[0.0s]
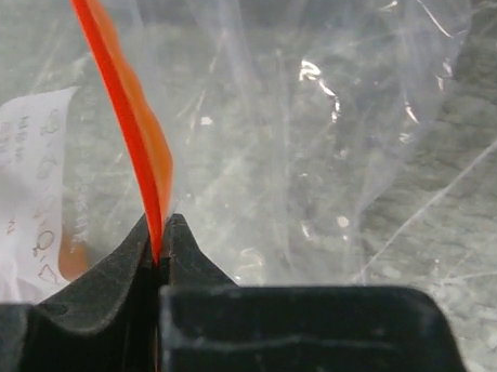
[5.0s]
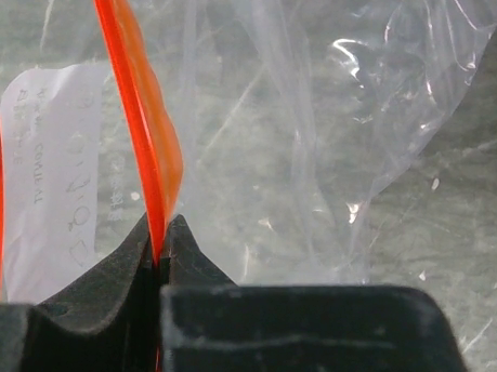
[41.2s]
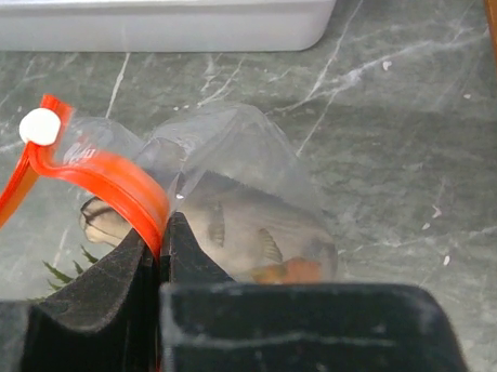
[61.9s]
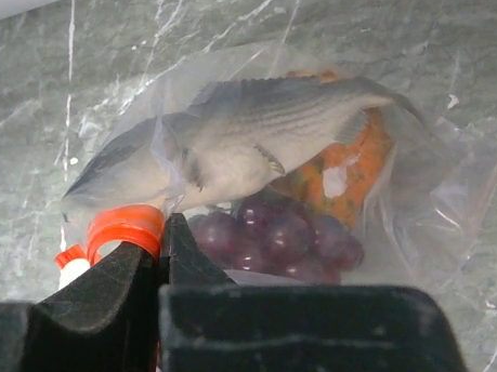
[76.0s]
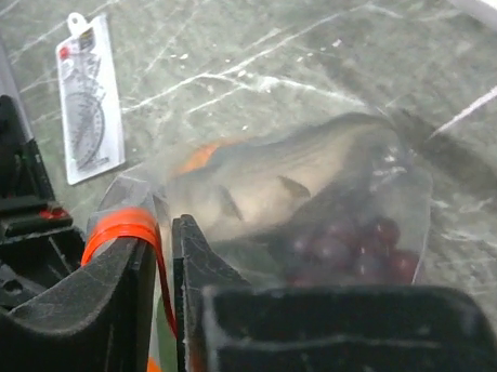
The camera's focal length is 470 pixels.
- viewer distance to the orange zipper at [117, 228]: 5.0 in
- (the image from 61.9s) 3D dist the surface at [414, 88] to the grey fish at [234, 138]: 8.2 in
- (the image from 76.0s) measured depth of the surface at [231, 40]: 16.3 in
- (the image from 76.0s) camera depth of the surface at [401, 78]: 13.6 in
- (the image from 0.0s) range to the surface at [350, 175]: 11.8 in
